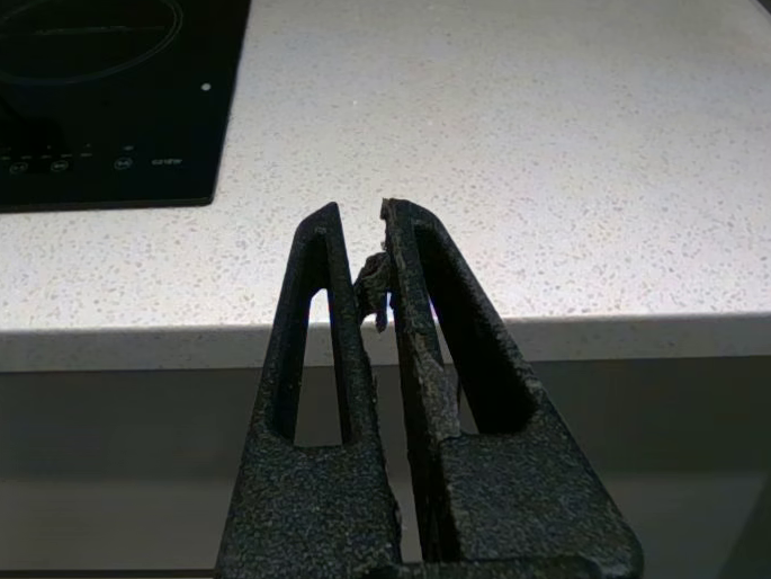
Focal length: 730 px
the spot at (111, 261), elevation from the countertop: 0.0 cm.
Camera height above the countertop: 31.8 cm.
